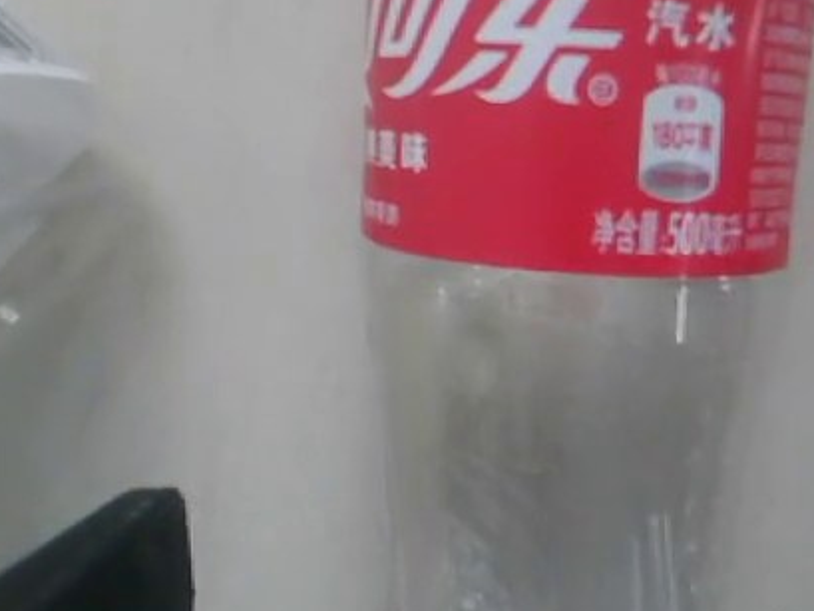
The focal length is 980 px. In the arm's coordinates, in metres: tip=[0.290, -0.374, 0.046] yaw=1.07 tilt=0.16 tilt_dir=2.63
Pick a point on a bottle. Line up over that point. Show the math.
Bottle: pixel (562, 371)
Spot straight below the gripper: (536, 410)
Offset right in the picture ≈ 0.005 m
Offset up in the picture ≈ 0.007 m
Picture right, in the arm's axes = (cos(yaw), sin(yaw)) = (cos(1.07), sin(1.07)) = (0.480, 0.877)
Picture up, in the arm's axes = (-sin(yaw), cos(yaw)) = (-0.877, 0.480)
Move = offset right · picture right + offset up · picture up = 0.005 · (0.480, 0.877) + 0.007 · (-0.877, 0.480) = (-0.004, 0.008) m
Target = tip + move = (0.290, -0.374) + (-0.004, 0.008) = (0.286, -0.366) m
Distance to move = √((-0.004)² + 0.008²) = 0.009 m
Lined up before moving (within 0.02 m)? 0.009 < 0.02, so yes
